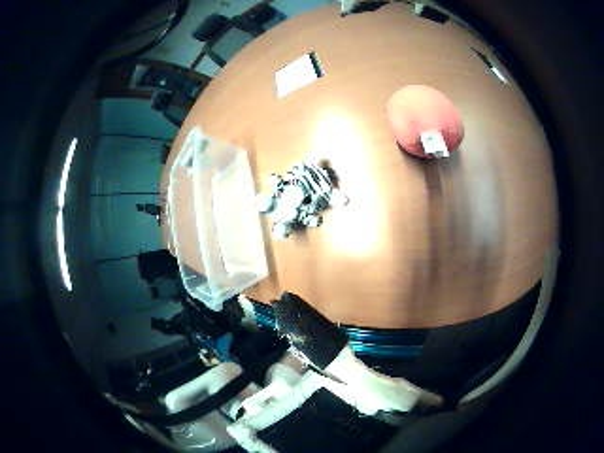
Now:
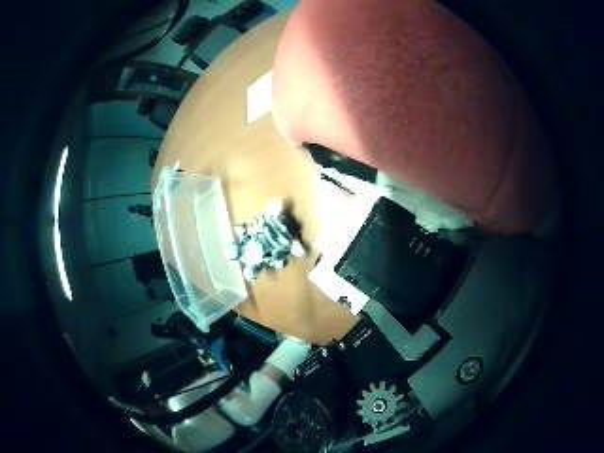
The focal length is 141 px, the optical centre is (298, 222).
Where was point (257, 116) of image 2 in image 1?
[288, 92]
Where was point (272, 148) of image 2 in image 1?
[305, 115]
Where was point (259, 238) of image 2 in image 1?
[299, 182]
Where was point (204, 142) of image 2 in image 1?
[228, 123]
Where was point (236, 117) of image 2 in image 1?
[266, 97]
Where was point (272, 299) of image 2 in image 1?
[299, 271]
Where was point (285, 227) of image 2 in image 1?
[327, 173]
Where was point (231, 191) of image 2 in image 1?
[257, 161]
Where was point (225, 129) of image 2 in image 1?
[253, 108]
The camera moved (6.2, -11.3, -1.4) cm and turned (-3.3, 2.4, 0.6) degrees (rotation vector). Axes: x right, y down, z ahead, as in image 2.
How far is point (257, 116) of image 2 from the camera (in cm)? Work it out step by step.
Match in image 1: (288, 92)
Lens distortion: too large to triangulate
Estimated depth ≈ 30.7 cm
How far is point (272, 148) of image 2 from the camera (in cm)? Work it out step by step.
Match in image 1: (305, 115)
Lens distortion: too large to triangulate
Estimated depth ≈ 29.7 cm
